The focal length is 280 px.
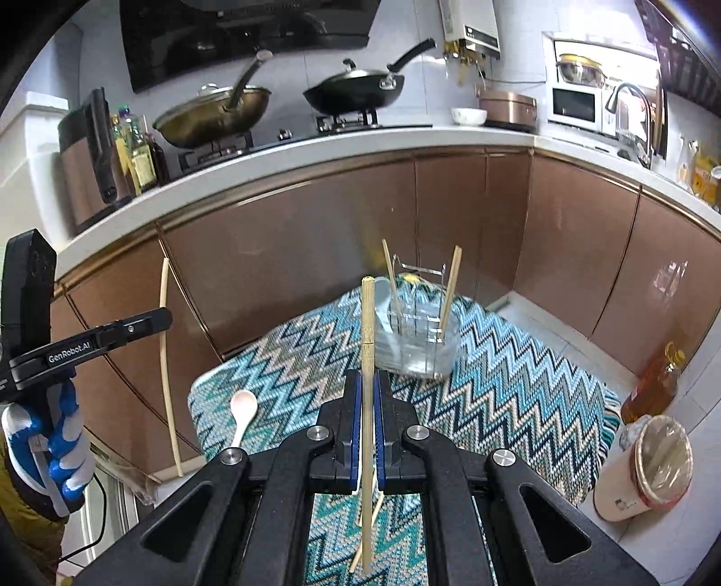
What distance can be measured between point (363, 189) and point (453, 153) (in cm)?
29.0

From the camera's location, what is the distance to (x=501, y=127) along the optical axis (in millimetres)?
1069

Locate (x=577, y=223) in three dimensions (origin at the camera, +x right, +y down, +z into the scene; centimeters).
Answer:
(77.6, -30.8, 77.0)

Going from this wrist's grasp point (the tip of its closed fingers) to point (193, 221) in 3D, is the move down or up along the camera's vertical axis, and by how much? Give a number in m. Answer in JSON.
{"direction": "up", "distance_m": 0.189}

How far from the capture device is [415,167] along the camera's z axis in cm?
59.7

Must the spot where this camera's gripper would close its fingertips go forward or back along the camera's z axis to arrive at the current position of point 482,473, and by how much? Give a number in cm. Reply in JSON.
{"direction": "back", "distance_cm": 6.7}

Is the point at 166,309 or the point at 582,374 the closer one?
the point at 166,309

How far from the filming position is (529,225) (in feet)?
3.196

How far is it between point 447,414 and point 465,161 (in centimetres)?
65.4

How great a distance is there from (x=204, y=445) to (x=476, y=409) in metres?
0.433

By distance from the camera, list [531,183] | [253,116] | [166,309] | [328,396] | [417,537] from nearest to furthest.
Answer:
[166,309], [417,537], [328,396], [253,116], [531,183]

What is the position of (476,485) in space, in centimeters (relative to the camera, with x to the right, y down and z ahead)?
(3.0, 4.9, 6.0)

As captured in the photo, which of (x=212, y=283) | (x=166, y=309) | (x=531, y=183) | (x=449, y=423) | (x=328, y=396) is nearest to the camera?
(x=166, y=309)

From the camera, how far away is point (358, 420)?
8.6cm

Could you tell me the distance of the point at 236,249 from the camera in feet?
1.582

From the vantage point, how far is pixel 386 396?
3.87 inches

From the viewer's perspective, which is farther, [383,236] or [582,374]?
[383,236]

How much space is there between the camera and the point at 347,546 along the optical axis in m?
0.237

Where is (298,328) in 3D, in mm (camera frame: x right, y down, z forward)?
(-139, 43, 556)

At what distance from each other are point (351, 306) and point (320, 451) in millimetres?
528

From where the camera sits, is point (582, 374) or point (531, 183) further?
point (531, 183)

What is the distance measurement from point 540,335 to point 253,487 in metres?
1.288

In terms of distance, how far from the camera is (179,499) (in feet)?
0.144

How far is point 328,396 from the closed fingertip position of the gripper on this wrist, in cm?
31.7

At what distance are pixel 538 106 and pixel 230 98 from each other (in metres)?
1.528

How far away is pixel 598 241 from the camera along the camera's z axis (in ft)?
2.349

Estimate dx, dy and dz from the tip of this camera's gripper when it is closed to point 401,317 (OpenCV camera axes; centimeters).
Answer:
(4.8, -2.2, 26.1)
